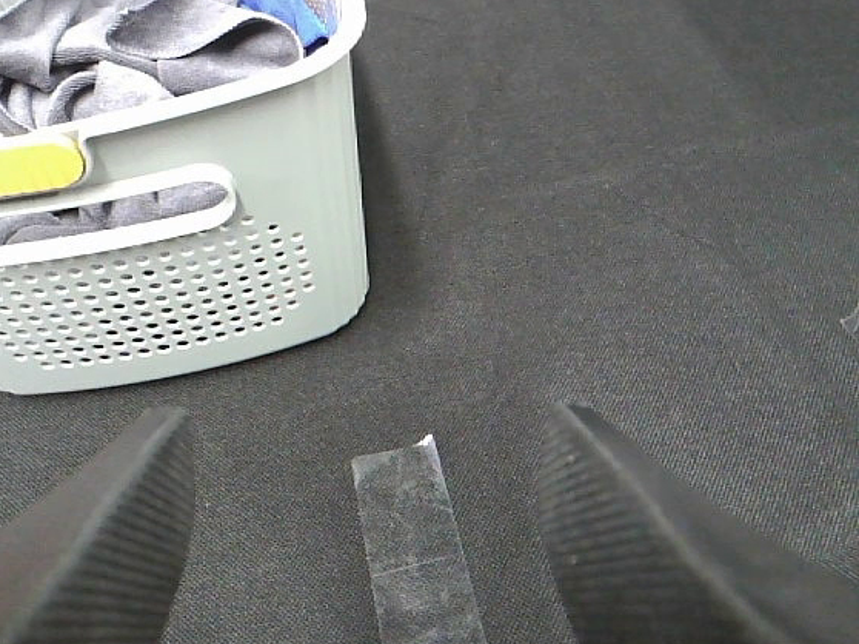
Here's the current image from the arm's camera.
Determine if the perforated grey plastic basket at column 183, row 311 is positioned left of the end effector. Yes.
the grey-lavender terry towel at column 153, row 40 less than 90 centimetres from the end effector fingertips Yes.
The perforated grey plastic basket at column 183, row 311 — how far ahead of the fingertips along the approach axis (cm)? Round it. 25 centimetres.
